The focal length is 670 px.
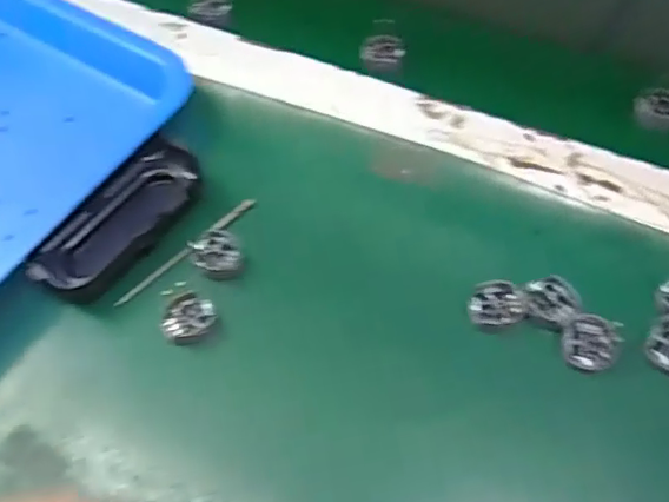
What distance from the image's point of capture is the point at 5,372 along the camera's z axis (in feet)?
1.205

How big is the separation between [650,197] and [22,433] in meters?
0.375

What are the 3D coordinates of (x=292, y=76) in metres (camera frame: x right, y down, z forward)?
(-0.028, -0.118, 0.455)

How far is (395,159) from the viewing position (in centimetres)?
41.5

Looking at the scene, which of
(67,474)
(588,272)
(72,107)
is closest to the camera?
(67,474)

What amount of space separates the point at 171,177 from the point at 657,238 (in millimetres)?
283

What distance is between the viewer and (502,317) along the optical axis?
0.358 m

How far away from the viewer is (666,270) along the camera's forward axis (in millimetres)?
369

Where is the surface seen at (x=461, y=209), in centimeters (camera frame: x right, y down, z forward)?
(7.8, -2.6, 41.4)

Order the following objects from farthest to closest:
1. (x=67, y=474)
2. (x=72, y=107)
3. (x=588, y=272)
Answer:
(x=72, y=107)
(x=588, y=272)
(x=67, y=474)

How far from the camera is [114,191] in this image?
399 mm

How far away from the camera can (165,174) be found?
1.335 feet

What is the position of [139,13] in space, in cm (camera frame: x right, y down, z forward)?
(-14.6, -17.8, 50.4)

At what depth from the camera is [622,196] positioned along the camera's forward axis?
15.93 inches

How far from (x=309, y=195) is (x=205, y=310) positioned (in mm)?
103

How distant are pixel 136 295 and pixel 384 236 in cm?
15.5

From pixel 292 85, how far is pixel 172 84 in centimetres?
7.8

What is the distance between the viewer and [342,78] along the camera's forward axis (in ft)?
1.511

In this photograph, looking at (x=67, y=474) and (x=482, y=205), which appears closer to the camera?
(x=67, y=474)

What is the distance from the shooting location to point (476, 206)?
1.347 ft

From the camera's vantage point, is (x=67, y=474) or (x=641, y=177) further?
(x=641, y=177)

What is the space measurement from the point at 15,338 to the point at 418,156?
0.254 m
